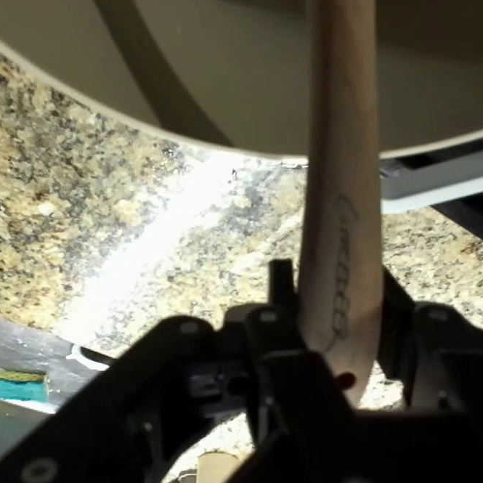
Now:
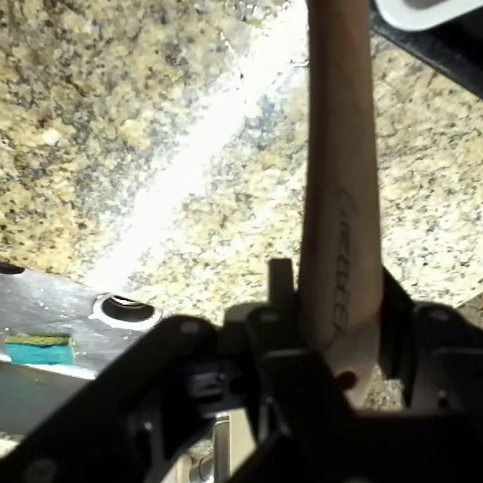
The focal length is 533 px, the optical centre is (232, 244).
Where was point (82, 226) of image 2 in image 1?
[68, 287]
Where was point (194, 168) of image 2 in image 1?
[181, 245]
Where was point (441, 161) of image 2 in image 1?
[417, 258]
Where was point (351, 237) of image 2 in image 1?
moved
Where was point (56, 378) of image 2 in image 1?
[27, 413]
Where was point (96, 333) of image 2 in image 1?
[73, 373]
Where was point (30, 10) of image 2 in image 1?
[38, 101]
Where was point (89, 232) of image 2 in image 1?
[75, 293]
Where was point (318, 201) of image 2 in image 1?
moved
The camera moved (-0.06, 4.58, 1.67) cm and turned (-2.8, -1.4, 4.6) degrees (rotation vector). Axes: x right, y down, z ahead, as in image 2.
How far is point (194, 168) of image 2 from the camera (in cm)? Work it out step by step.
In image 1: (181, 245)
Lens distortion: small
Corrected for the turn = (181, 245) rotated by (2.8, 1.4, -4.6) degrees = (193, 223)
Disparity in y = 223 − 168 = 55 px
Pixels from centre = 223 − 244 = -21 px
Depth = (focal length × move down − pixels from centre × move ahead) ÷ disparity = (533 × 4.58 − (-21) × 1.67) ÷ 55 = (2441.14 − (-35.07)) ÷ 55 = 2476.21 ÷ 55 = 45.0 cm
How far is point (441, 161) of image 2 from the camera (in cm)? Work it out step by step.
In image 1: (417, 258)
Lens distortion: small
Corrected for the turn = (417, 258) rotated by (2.8, 1.4, -4.6) degrees = (431, 216)
Disparity in y = 216 − 161 = 55 px
Pixels from centre = 216 − 244 = -28 px
Depth = (focal length × move down − pixels from centre × move ahead) ÷ disparity = (533 × 4.58 − (-28) × 1.67) ÷ 55 = (2441.14 − (-46.76)) ÷ 55 = 2487.9 ÷ 55 = 45.2 cm
